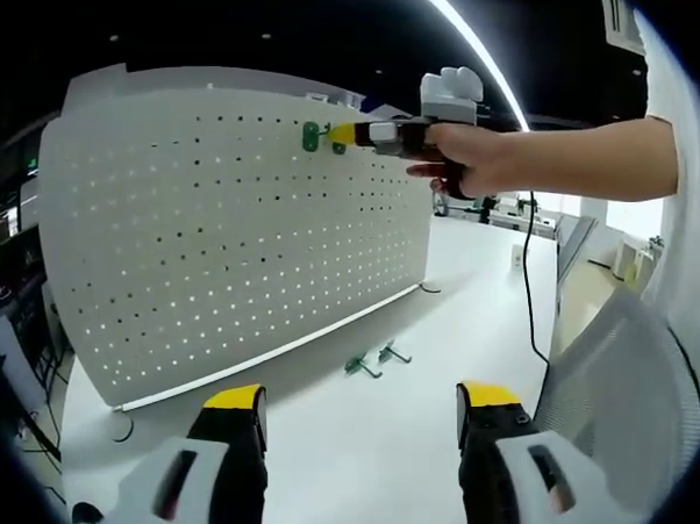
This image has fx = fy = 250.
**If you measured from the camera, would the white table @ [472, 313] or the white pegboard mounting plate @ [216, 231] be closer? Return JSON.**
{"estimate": "white pegboard mounting plate"}

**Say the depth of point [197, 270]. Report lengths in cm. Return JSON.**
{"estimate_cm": 24.8}

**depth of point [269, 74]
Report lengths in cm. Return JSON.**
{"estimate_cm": 224.8}

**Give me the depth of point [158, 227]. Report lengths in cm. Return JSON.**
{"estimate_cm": 20.4}

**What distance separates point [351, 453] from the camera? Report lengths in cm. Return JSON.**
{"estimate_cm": 19.6}

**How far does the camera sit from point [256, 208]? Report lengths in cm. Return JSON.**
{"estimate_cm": 28.4}

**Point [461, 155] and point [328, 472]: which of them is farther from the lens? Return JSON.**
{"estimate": "point [461, 155]"}

